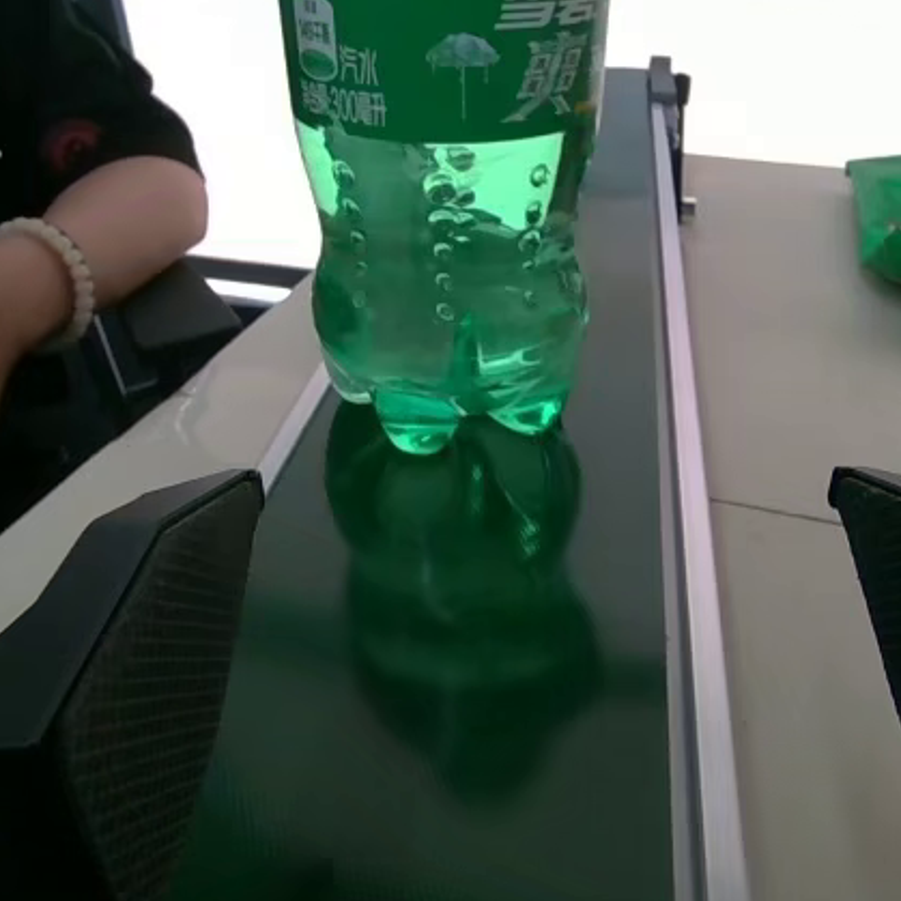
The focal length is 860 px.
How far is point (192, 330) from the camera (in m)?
0.534
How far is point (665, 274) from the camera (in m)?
0.264
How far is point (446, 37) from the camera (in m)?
0.145
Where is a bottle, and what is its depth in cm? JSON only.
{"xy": [439, 13], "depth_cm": 14.2}
